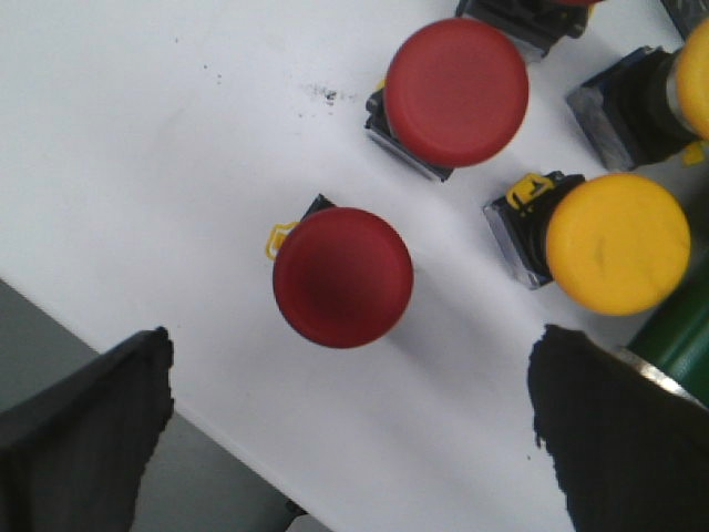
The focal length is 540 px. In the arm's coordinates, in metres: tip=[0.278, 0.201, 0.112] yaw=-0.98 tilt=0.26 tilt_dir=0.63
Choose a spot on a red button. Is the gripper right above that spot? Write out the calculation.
Red button: at (343, 277)
Where the gripper would land: (352, 353)
Gap right in the image ≈ -0.003 m
Gap up in the image ≈ 0.020 m
Image right, in the arm's axes = (cos(yaw), sin(yaw)) = (cos(-0.98), sin(-0.98)) = (0.557, -0.830)
Image up, in the arm's axes = (-sin(yaw), cos(yaw)) = (0.830, 0.557)
Move = gap right × image right + gap up × image up = -0.003 × (0.557, -0.830) + 0.020 × (0.830, 0.557) = (0.015, 0.014) m
New position = tip + move = (0.278, 0.201) + (0.015, 0.014) = (0.293, 0.215) m
Distance to move = √(0.015² + 0.014²) = 0.021 m
Lined up (within 0.02 m)? 0.021 ≥ 0.02, so no
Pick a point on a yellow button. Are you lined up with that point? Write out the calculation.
Yellow button: at (615, 242)
Where the gripper would land: (352, 353)
Gap right in the image ≈ 0.069 m
Gap up in the image ≈ 0.032 m
Image right, in the arm's axes = (cos(yaw), sin(yaw)) = (cos(-0.98), sin(-0.98)) = (0.557, -0.830)
Image up, in the arm's axes = (-sin(yaw), cos(yaw)) = (0.830, 0.557)
Move = gap right × image right + gap up × image up = 0.069 × (0.557, -0.830) + 0.032 × (0.830, 0.557) = (0.065, -0.039) m
New position = tip + move = (0.278, 0.201) + (0.065, -0.039) = (0.343, 0.162) m
Distance to move = √(0.065² + (-0.039)²) = 0.076 m
Lined up (within 0.02 m)? 0.076 ≥ 0.02, so no
